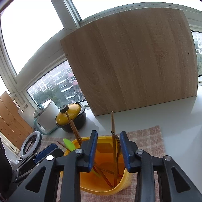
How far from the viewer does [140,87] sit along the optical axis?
362 mm

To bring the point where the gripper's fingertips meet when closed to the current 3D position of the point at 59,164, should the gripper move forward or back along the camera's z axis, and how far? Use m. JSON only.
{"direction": "back", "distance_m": 0.063}

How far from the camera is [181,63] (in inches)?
10.15

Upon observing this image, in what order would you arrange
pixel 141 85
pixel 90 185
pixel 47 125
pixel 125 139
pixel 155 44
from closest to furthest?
pixel 125 139, pixel 90 185, pixel 155 44, pixel 141 85, pixel 47 125

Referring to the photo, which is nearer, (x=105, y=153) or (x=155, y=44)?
(x=105, y=153)

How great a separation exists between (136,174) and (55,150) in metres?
0.224

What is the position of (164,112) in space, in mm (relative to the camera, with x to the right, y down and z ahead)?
(256, 43, 324)

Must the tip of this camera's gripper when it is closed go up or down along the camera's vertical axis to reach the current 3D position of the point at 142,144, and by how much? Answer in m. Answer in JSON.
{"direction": "down", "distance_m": 0.094}

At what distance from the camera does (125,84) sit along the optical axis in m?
0.374

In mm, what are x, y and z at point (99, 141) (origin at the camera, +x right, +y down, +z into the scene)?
(-3, 90, 199)

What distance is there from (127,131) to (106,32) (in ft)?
1.234

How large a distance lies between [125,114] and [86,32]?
383 mm

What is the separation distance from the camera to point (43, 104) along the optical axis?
57.6cm

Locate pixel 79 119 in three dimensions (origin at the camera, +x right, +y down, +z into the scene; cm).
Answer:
(-9.9, 8.2, 42.9)

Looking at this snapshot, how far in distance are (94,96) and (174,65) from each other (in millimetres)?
370

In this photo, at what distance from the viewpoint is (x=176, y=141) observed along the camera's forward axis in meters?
0.212

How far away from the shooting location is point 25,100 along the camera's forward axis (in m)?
0.657

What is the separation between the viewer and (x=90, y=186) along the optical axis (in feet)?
0.561

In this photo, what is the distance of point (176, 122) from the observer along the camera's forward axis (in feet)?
0.853

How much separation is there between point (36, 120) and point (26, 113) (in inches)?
13.38

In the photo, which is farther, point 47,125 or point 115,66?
point 47,125

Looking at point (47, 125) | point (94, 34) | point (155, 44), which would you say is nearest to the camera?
point (155, 44)

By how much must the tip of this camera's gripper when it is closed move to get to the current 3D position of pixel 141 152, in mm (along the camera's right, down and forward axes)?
(27, -1, -55)

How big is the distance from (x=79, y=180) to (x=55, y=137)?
52.2 centimetres

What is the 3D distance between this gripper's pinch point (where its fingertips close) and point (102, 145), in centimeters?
9.8

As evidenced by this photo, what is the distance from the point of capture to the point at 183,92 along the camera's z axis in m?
0.309

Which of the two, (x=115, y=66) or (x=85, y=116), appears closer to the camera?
(x=115, y=66)
